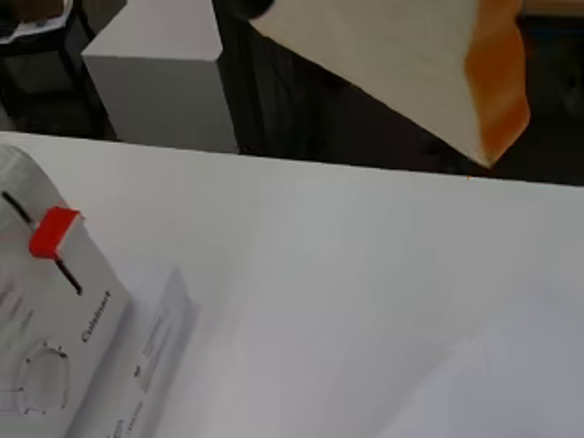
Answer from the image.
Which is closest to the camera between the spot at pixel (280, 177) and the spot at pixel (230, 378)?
the spot at pixel (230, 378)

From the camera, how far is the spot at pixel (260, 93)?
around 148.4 cm

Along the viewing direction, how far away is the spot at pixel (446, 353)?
around 47.5 cm

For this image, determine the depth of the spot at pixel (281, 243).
around 57.6 cm

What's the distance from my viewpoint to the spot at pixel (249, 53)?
around 137.3 cm

